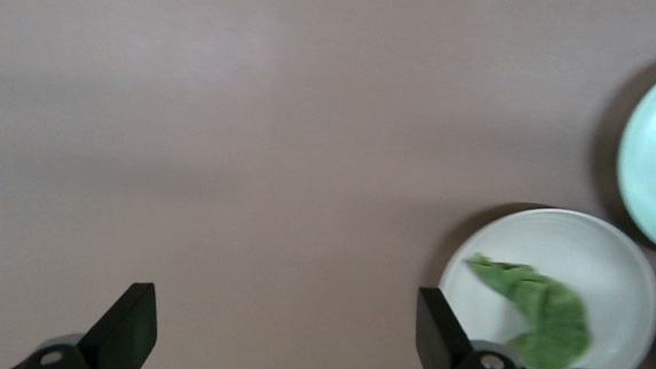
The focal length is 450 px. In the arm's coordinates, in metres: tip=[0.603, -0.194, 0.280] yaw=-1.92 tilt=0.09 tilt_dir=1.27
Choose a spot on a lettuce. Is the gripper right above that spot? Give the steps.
Lettuce: at (535, 314)
Spot straight below the gripper: (331, 176)
Gap right in the image ≈ 0.194 m
Gap up in the image ≈ -0.128 m
Image right, in the arm's axes = (cos(yaw), sin(yaw)) = (cos(-1.92), sin(-1.92)) = (-0.342, -0.940)
Image up, in the arm's axes = (-sin(yaw), cos(yaw)) = (0.940, -0.342)
Move = gap right × image right + gap up × image up = 0.194 × (-0.342, -0.940) + (-0.128) × (0.940, -0.342) = (-0.187, -0.139) m
New position = tip + move = (0.603, -0.194) + (-0.187, -0.139) = (0.416, -0.333) m
Length of the move = √((-0.187)² + (-0.139)²) = 0.233 m
Lined up (within 0.02 m)? 0.233 ≥ 0.02, so no
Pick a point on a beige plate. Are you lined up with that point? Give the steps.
Beige plate: at (609, 251)
Spot straight below the gripper: (331, 176)
Gap right in the image ≈ 0.261 m
Gap up in the image ≈ -0.068 m
Image right, in the arm's axes = (cos(yaw), sin(yaw)) = (cos(-1.92), sin(-1.92)) = (-0.342, -0.940)
Image up, in the arm's axes = (-sin(yaw), cos(yaw)) = (0.940, -0.342)
Move = gap right × image right + gap up × image up = 0.261 × (-0.342, -0.940) + (-0.068) × (0.940, -0.342) = (-0.153, -0.222) m
New position = tip + move = (0.603, -0.194) + (-0.153, -0.222) = (0.450, -0.416) m
Length of the move = √((-0.153)² + (-0.222)²) = 0.270 m
Lined up (within 0.02 m)? 0.270 ≥ 0.02, so no
